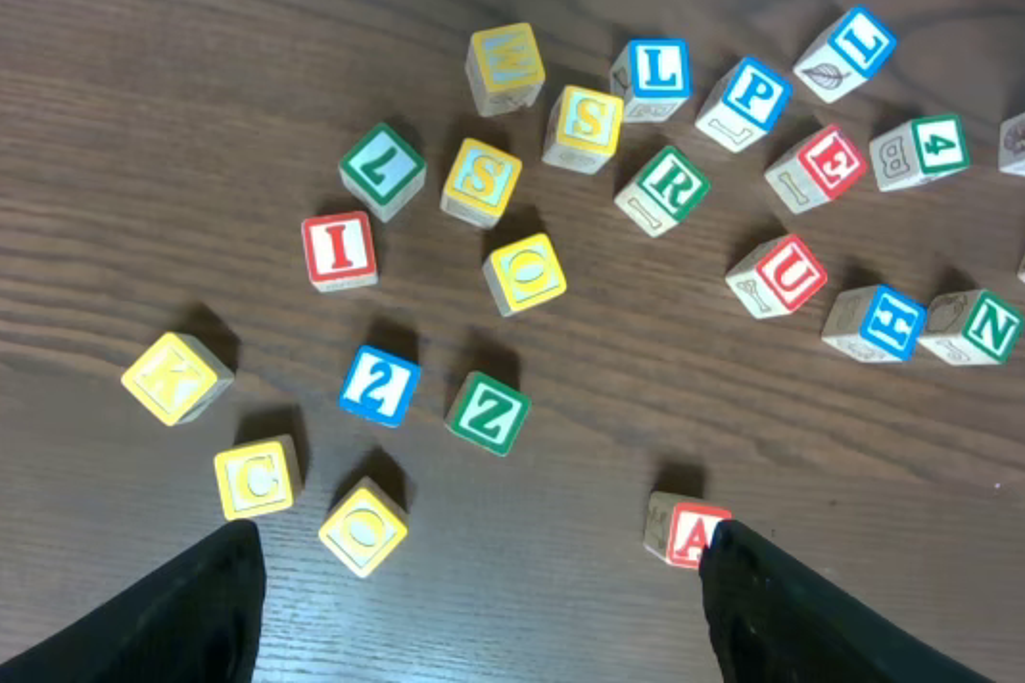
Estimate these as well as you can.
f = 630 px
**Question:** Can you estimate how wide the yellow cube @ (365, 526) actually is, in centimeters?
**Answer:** 3.3 cm

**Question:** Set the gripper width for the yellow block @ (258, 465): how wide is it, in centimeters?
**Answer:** My estimate is 3.3 cm.

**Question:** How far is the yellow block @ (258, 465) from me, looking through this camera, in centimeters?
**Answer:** The yellow block @ (258, 465) sits about 27.2 cm away.

